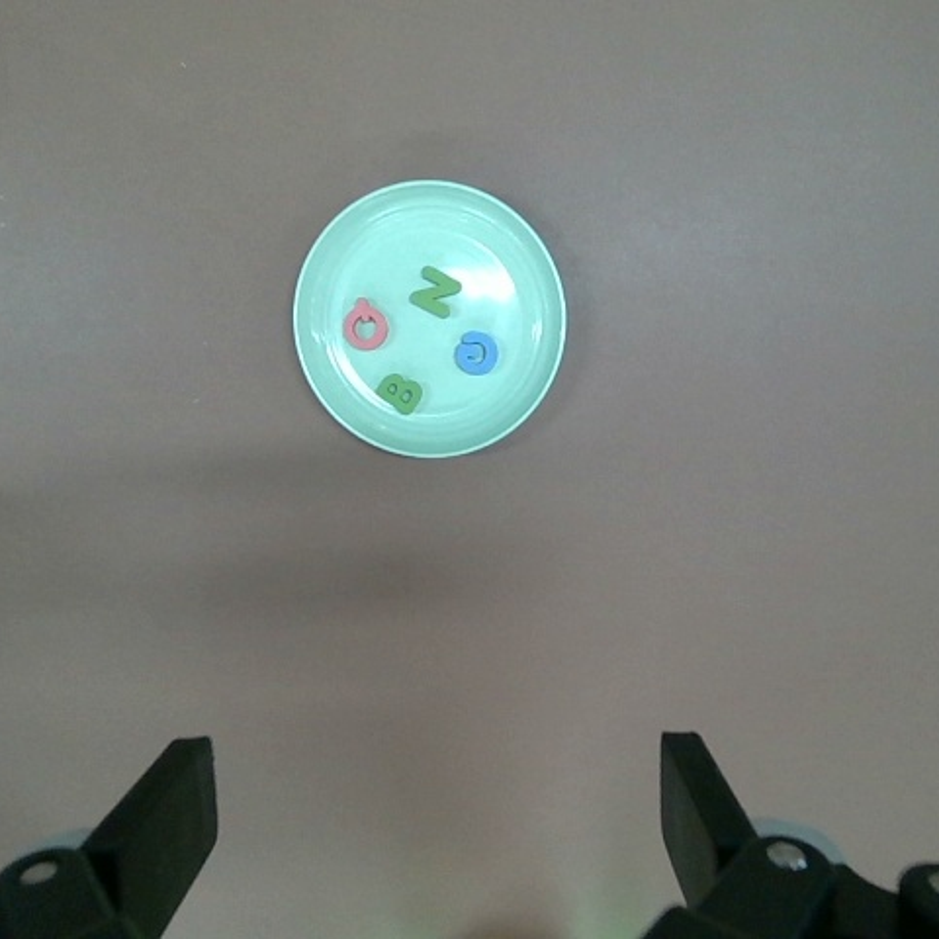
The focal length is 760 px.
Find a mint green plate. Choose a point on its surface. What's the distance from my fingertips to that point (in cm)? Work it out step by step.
Where the fingertips would meet: at (437, 748), depth ≈ 16.4 cm
Mint green plate: at (429, 312), depth ≈ 56.9 cm
Forward = object depth − fingertip depth = 56.9 − 16.4 = 40.5 cm
Right of the fingertips ≈ -3.3 cm
Down from the fingertips ≈ -18.0 cm
Distance = √(forward² + right² + down²) = √(40.5² + (-3.3)² + (-18.0)²) = 44.4 cm
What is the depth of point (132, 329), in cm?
58.0
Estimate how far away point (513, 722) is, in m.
0.63
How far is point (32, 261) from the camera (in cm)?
57.3
